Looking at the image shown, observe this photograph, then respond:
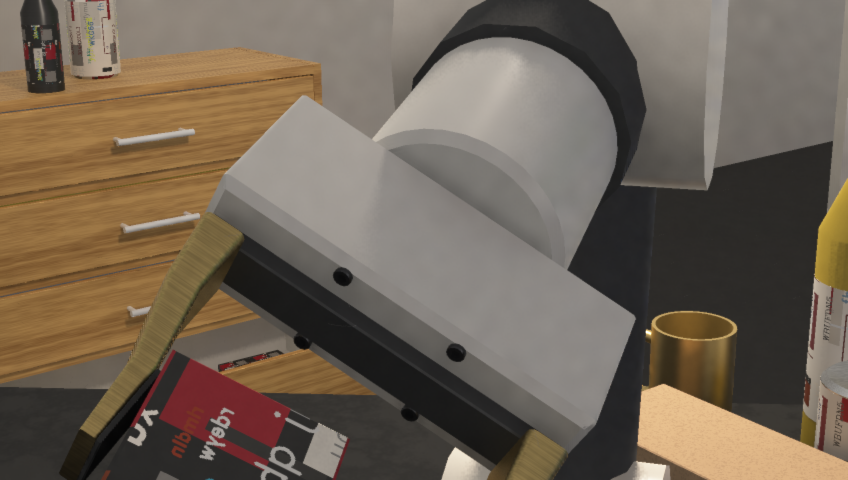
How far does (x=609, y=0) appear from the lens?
409 millimetres

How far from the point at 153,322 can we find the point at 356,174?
7.7cm

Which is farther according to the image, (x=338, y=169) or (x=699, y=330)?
(x=699, y=330)

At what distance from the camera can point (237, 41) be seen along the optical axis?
3337mm

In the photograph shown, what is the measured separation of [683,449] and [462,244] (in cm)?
55.7

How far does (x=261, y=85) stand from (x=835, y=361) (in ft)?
4.799

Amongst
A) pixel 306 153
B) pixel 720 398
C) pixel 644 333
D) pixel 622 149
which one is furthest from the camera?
pixel 720 398

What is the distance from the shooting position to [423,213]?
0.329 metres

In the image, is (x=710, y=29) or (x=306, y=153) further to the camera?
(x=710, y=29)

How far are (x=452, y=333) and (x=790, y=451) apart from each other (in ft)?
1.955

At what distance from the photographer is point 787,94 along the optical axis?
4.923 m

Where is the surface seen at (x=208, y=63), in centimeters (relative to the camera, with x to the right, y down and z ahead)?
(-40.3, -33.0, 229.4)

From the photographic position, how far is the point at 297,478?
0.253m

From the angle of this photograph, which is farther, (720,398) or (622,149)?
(720,398)

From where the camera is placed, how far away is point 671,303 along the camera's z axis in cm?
326.1

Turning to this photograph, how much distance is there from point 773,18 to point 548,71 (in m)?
4.649

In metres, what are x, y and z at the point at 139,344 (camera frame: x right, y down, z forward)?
(-0.063, 0.023, 0.270)

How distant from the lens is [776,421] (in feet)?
3.391

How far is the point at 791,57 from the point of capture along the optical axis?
488.5 cm

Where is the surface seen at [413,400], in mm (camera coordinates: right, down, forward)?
(-3, 41, 312)

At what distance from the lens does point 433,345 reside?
1.011 feet

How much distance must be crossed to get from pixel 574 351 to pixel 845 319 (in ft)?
2.105

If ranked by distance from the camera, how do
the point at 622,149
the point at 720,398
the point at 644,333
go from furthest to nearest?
the point at 720,398 → the point at 644,333 → the point at 622,149
